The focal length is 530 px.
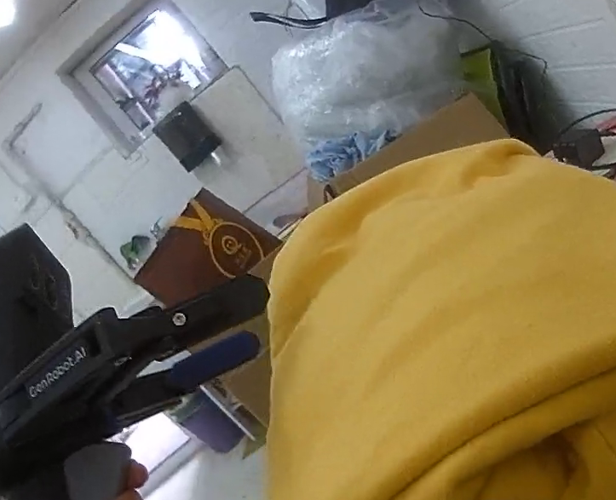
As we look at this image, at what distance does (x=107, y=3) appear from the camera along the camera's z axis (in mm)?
1954

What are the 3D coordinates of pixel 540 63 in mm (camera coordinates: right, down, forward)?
(430, -401, 939)

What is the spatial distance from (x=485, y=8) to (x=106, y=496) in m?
1.115

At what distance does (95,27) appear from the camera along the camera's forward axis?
1.977 metres

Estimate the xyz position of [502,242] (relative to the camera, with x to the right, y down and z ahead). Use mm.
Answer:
(62, -4, 165)

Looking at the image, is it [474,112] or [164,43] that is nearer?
[474,112]

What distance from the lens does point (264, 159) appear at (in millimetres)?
2130

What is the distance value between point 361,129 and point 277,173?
3.742 feet

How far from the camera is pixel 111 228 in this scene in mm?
2169

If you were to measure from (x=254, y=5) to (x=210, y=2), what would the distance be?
0.587ft

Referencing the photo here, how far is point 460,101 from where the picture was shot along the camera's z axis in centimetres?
96.1

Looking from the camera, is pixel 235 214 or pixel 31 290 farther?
pixel 235 214

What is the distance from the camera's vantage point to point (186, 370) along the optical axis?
0.192 m

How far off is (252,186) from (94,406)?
6.613 feet

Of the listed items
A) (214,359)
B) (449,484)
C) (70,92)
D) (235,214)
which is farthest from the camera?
(70,92)

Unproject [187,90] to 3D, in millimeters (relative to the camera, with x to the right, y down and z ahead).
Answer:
(-514, -691, 2124)

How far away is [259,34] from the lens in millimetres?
2021

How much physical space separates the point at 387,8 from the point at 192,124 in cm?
122.9

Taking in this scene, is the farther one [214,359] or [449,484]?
[214,359]

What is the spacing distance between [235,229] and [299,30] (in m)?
0.478

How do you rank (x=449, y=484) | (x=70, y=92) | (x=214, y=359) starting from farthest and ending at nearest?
(x=70, y=92)
(x=214, y=359)
(x=449, y=484)

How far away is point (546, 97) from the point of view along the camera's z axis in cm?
98.6

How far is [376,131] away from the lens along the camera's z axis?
1.014 meters
